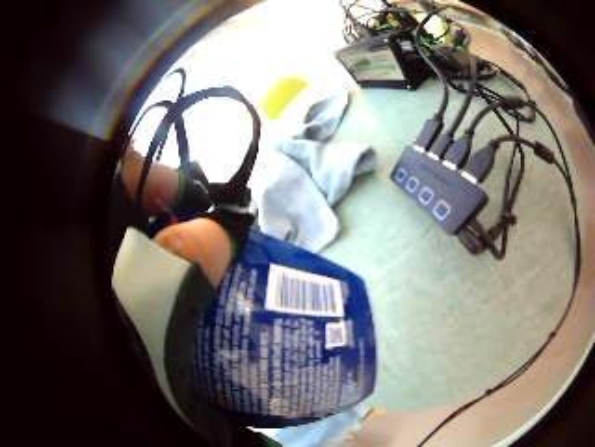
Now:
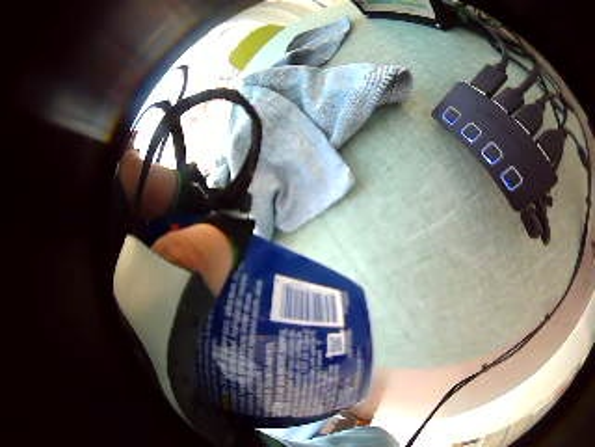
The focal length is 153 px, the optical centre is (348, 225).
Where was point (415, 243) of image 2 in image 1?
[384, 275]
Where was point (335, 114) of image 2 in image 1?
[330, 182]
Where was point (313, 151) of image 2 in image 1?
[316, 207]
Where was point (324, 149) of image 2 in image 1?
[323, 206]
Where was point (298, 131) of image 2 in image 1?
[308, 191]
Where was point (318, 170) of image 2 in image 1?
[319, 220]
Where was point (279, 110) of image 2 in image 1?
[296, 174]
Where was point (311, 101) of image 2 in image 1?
[316, 171]
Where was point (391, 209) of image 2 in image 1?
[366, 249]
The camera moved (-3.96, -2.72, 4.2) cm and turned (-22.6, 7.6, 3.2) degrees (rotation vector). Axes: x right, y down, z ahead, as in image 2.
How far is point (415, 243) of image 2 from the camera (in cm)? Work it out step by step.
In image 1: (384, 275)
Lens distortion: small
With the camera's turn undone = (384, 275) rotated by (22.6, -7.6, -3.2) degrees = (363, 211)
Shift in x = 363 - 415 = -52 px
Pixels from centre = 363 - 348 = 15 px
Depth = (focal length * move right - pixels from centre * move ahead) / shift = (153 * (-3.96) - 15 * 4.2) / (-52) = (-605.88 - 63) / (-52) = -668.88 / (-52) = 12.9 cm
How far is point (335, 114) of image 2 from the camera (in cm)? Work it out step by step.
In image 1: (330, 182)
Lens distortion: too large to triangulate
Depth ~ 10.7 cm
